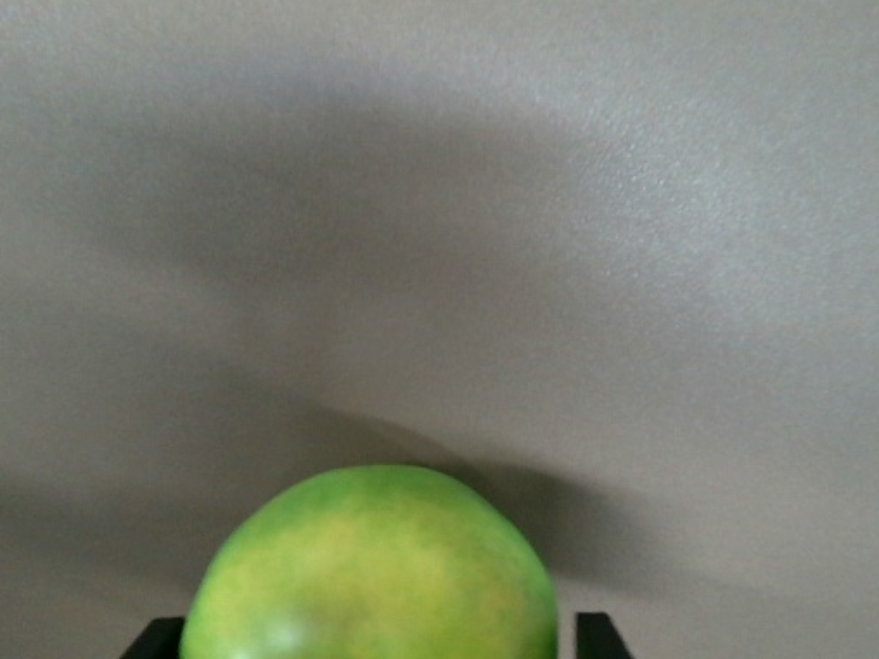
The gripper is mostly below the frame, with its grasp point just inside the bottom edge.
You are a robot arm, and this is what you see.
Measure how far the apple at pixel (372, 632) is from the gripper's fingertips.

48 mm

